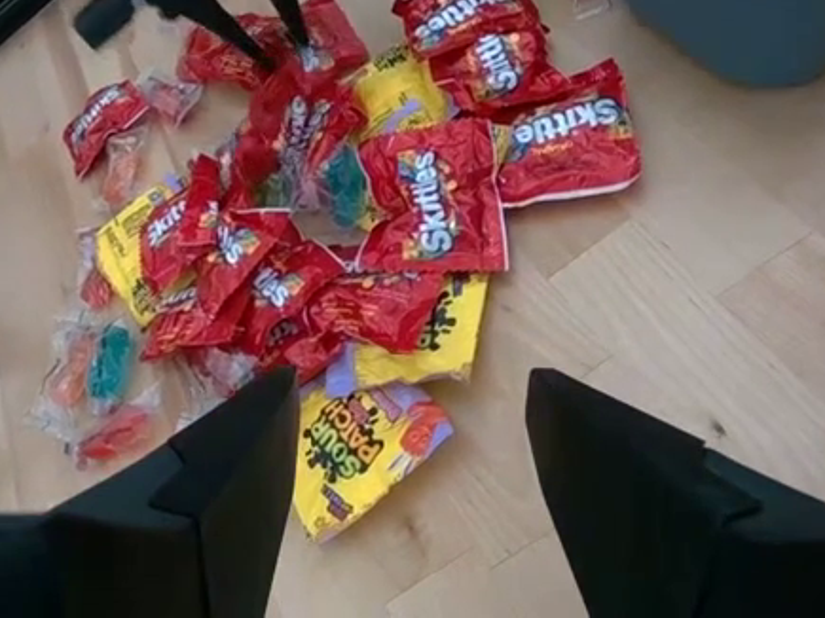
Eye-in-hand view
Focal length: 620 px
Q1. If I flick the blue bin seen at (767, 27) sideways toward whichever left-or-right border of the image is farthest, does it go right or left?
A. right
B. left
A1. B

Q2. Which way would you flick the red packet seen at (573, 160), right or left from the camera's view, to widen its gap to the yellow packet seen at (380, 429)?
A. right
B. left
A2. A

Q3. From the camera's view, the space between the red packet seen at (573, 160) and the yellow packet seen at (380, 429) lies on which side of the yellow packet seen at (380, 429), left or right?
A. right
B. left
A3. A

